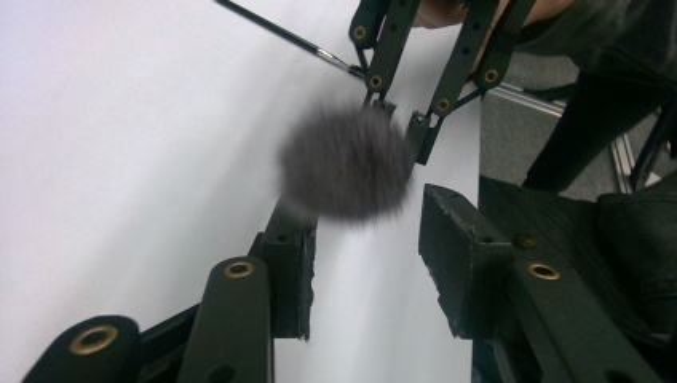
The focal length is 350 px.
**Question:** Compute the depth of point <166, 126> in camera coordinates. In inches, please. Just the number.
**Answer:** 9.2

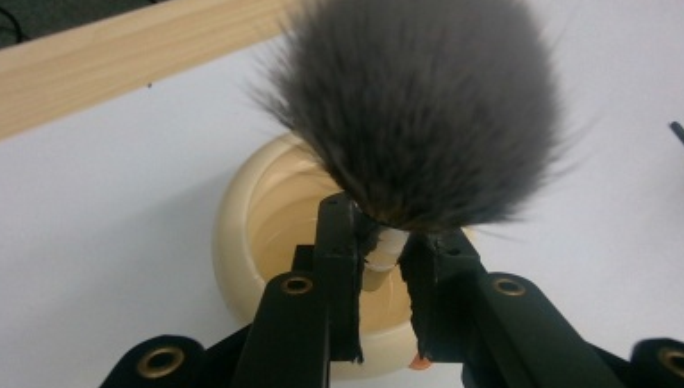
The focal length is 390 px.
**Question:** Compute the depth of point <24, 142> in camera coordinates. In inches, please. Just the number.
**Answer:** 9.4

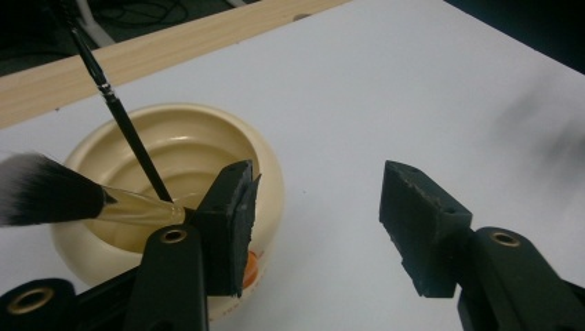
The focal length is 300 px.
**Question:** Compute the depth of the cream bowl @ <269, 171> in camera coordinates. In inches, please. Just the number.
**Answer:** 5.7

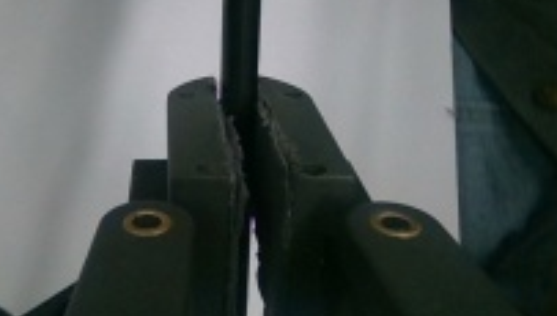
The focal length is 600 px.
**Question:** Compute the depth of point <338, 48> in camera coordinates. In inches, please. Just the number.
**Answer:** 8.3

